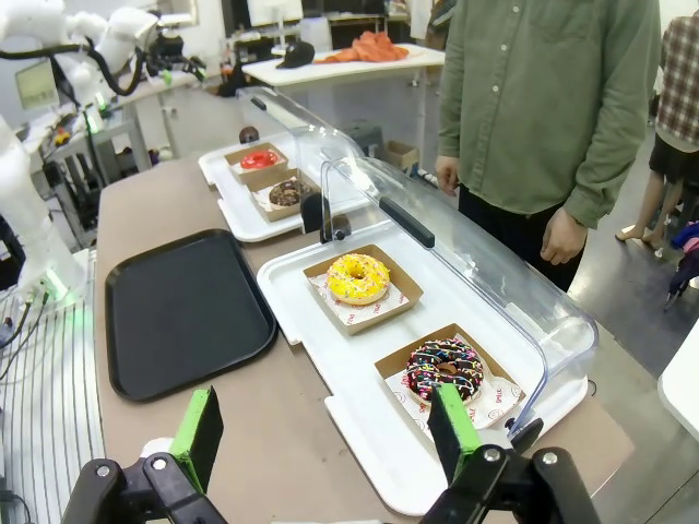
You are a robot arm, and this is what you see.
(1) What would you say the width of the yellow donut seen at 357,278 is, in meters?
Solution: 0.088 m
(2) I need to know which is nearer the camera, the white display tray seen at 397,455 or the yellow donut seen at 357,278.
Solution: The white display tray
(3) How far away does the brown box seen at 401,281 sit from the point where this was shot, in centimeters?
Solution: 58.4 cm
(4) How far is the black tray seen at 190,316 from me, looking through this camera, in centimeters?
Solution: 58.0 cm
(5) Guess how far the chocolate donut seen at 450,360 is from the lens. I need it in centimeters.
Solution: 45.5 cm
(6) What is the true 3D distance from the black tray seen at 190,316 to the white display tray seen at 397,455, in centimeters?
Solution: 36.8 cm
